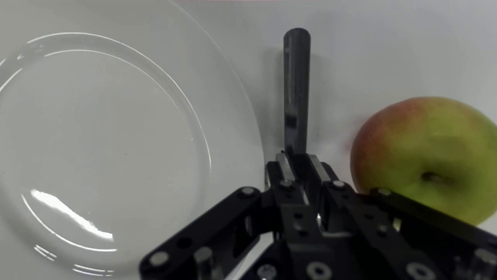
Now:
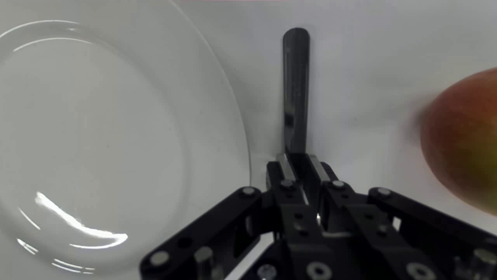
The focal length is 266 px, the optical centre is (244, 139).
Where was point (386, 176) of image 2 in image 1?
hidden
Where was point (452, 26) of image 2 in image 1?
[403, 56]
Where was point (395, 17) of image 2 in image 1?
[354, 45]
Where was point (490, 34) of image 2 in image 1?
[435, 65]
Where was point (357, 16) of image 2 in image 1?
[322, 42]
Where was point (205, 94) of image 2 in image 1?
[182, 107]
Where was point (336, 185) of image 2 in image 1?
on the gripper
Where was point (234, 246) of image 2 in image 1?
on the gripper
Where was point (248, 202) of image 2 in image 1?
on the gripper
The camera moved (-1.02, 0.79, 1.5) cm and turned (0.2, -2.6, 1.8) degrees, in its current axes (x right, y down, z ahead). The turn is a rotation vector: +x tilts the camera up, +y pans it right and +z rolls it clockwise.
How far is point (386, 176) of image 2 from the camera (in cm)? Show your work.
Same point in image 1: hidden, so can't triangulate
Depth by eye ≈ 17.1 cm
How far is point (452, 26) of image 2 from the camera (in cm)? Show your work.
Same point in image 1: (403, 56)
Lens distortion: small
Without the rotation = (403, 56) rotated by (-0.2, 2.6, -1.8) degrees = (417, 49)
Shift in x = 417 - 452 = -35 px
Pixels from centre = 417 - 244 = 173 px
Depth = (focal length * move right - pixels from centre * move ahead) / shift = (266 * (-1.02) - 173 * 1.5) / (-35) = (-271.32 - 259.5) / (-35) = -530.82 / (-35) = 15.2 cm
